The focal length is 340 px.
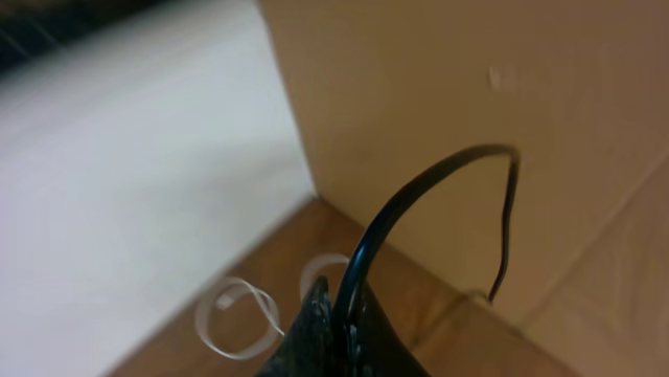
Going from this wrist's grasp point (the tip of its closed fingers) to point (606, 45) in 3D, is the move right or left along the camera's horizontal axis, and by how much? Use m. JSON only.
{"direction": "right", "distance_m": 0.167}

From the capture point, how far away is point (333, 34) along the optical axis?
1.175 feet

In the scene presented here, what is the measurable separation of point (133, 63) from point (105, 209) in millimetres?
168

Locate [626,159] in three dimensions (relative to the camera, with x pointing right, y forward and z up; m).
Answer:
(0.208, 0.237, 0.019)

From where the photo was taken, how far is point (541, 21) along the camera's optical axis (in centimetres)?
21.9

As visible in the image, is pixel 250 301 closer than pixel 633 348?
No

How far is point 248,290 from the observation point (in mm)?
577

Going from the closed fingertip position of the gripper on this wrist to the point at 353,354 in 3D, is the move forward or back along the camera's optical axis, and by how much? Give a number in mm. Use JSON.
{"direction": "back", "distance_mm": 36}

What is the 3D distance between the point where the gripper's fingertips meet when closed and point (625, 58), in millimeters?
235

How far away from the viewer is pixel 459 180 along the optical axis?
370 mm

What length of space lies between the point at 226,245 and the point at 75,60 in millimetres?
336

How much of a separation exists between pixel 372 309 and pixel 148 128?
0.386m

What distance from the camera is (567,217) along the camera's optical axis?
0.303m

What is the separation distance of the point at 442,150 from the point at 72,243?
42.0 centimetres

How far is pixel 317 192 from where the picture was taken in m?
0.675

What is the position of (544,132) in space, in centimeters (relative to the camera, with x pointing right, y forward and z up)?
(16.8, 26.6, 4.3)

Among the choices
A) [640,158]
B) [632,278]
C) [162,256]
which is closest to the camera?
[640,158]

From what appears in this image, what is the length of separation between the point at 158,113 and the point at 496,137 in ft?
1.160

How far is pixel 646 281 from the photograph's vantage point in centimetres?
29.6

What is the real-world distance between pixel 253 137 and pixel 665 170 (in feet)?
1.436

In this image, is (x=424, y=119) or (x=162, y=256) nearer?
(x=424, y=119)

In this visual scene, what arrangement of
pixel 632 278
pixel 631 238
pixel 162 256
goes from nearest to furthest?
pixel 631 238 < pixel 632 278 < pixel 162 256

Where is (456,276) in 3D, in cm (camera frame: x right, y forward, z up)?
(18.7, 50.8, -13.5)

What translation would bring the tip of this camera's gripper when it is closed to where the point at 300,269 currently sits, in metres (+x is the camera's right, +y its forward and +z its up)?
(-0.054, 0.496, -0.109)

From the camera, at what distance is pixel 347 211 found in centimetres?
62.7

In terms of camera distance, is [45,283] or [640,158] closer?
[640,158]

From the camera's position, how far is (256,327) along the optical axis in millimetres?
534
